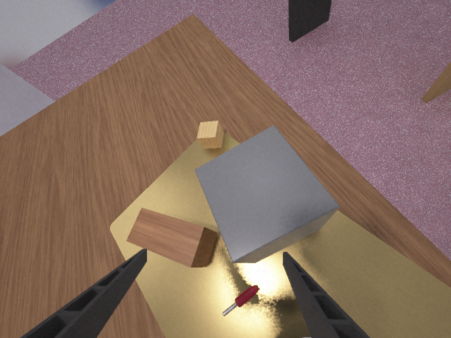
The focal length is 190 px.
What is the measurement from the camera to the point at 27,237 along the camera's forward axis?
323 mm

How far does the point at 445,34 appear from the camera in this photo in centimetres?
112.7

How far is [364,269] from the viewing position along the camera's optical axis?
0.581 ft

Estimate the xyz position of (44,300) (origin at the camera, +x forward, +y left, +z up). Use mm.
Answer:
(261, 247, -180)

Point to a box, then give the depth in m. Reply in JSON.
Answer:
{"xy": [263, 197], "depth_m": 0.136}

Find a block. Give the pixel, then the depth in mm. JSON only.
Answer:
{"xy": [173, 238], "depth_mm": 201}

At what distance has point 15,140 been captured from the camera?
18.99 inches

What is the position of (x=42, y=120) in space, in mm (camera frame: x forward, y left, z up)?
(486, 465, 124)

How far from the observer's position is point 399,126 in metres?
0.98

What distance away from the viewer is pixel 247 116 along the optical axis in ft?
0.97

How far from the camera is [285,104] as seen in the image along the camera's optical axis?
285 millimetres

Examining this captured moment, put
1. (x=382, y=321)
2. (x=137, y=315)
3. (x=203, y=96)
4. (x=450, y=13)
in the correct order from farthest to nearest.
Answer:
1. (x=450, y=13)
2. (x=203, y=96)
3. (x=137, y=315)
4. (x=382, y=321)

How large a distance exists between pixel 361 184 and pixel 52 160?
21.39 inches

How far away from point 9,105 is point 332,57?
2.03 metres

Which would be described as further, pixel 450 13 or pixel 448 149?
pixel 450 13

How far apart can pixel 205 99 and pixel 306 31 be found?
1586 millimetres

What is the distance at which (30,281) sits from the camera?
282 mm

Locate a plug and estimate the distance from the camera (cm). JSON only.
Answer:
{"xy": [242, 298], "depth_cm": 18.8}

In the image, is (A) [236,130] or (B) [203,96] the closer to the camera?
(A) [236,130]

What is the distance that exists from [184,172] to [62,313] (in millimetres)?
218
